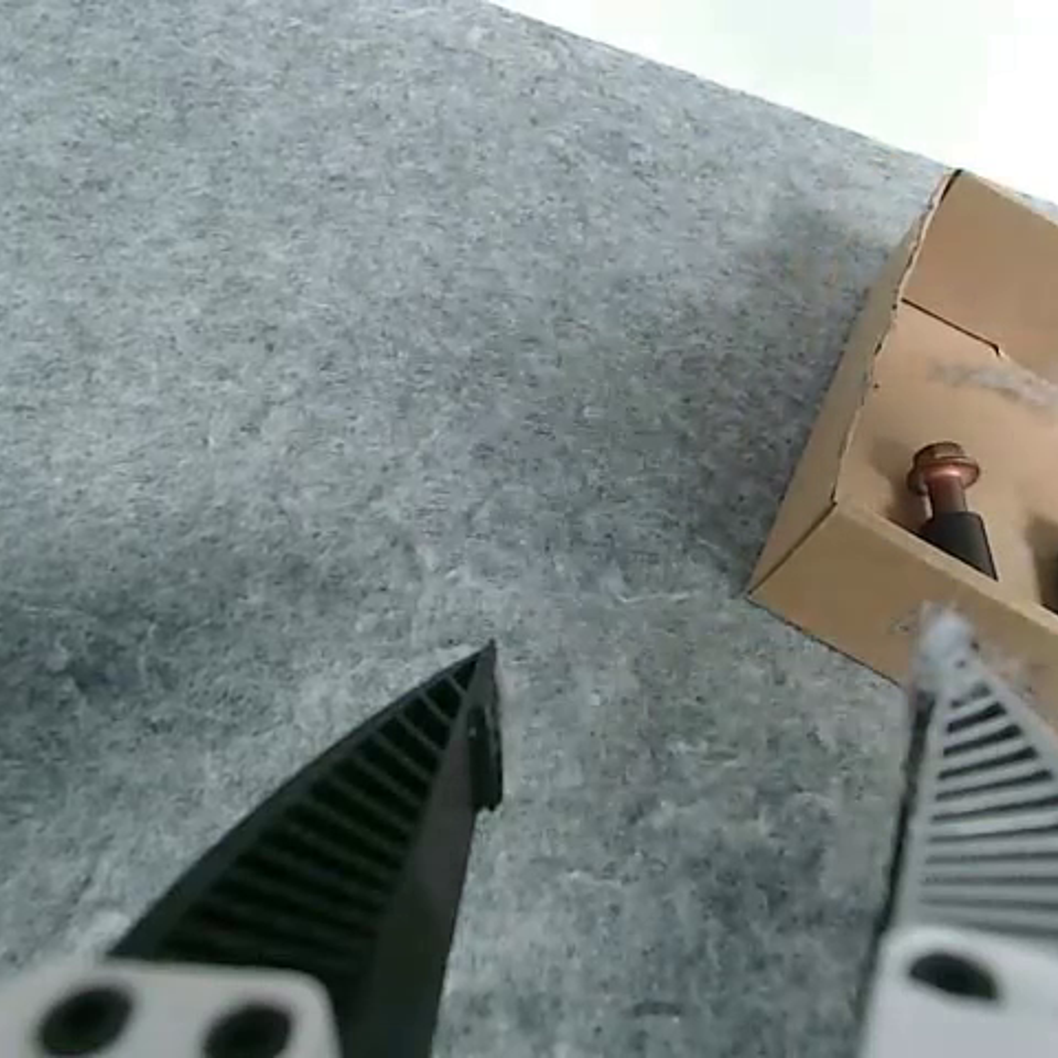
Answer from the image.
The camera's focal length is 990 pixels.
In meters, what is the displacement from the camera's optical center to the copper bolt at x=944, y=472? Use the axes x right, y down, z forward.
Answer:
(0.113, -0.015, 0.292)
